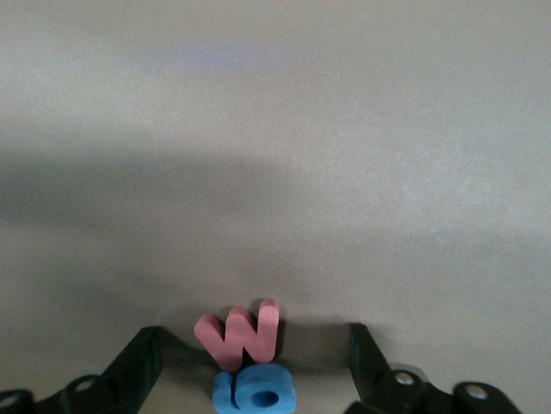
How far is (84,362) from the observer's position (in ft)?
0.483

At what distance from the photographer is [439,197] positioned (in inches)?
5.55

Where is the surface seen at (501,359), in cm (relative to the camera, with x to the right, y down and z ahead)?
(9.9, 6.7, 14.6)

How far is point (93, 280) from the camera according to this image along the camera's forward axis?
144 millimetres

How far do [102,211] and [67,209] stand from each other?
1.5cm

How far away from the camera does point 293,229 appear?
0.142 meters

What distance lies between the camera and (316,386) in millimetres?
148

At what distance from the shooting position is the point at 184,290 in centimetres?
14.5

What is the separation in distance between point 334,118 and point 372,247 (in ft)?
0.186

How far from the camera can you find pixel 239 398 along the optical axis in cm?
13.5

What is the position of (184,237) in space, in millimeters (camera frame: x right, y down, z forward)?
(-40, 12, 143)

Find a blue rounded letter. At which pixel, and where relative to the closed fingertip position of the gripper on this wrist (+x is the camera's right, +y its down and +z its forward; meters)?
(255, 393), offset (0.001, 0.018, -0.024)

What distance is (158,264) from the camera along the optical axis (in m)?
0.144

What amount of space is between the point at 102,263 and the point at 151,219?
0.029 m

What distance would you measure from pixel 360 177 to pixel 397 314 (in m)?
0.062
